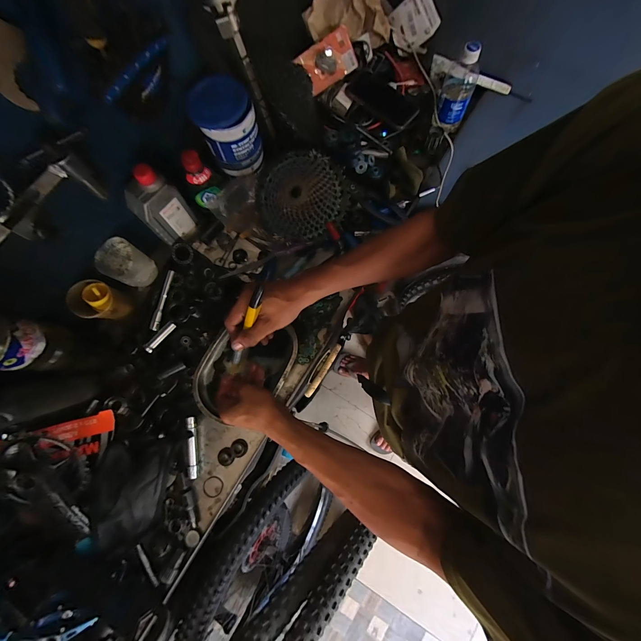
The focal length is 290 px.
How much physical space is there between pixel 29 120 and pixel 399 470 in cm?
63.2

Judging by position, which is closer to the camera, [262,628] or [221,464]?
[221,464]

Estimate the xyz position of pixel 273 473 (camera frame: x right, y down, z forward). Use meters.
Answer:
(-0.133, 0.438, 0.833)

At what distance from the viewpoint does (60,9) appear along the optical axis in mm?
293

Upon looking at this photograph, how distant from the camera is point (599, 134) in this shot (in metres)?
0.182

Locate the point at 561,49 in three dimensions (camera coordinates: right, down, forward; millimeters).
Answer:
(496, -557, 600)

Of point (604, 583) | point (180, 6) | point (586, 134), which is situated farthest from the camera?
point (180, 6)

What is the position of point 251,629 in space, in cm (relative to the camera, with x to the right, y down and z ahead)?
(-14.7, 66.2, 62.5)

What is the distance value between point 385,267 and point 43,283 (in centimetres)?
61.5

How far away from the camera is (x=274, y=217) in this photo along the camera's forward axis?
61.8 centimetres

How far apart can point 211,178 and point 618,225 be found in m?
0.593

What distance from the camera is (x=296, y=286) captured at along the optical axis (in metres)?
0.426

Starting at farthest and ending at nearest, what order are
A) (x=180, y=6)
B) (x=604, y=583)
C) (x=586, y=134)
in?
1. (x=180, y=6)
2. (x=586, y=134)
3. (x=604, y=583)

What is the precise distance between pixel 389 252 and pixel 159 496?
55.7 cm

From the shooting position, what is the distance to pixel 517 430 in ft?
0.692

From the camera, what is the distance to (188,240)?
2.043 ft

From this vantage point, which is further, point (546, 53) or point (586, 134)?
point (546, 53)

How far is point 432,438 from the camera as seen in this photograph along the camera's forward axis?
344mm

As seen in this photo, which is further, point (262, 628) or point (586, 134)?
point (262, 628)

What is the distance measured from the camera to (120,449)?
526mm

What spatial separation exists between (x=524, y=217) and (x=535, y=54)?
0.671 m

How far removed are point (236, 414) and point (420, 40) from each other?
841 millimetres

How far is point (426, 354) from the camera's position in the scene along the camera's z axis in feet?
1.136
